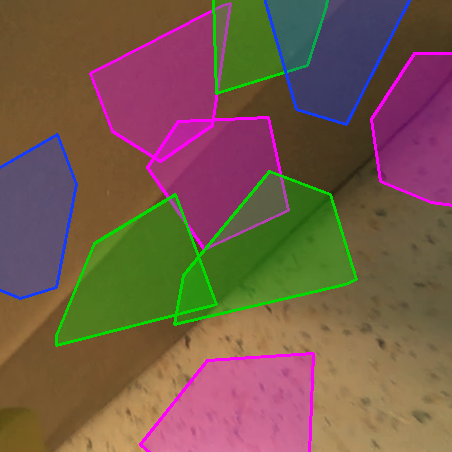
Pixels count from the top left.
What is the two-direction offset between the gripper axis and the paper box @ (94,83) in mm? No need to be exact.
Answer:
left by 59, up by 38
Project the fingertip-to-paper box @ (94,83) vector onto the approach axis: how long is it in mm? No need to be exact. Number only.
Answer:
121
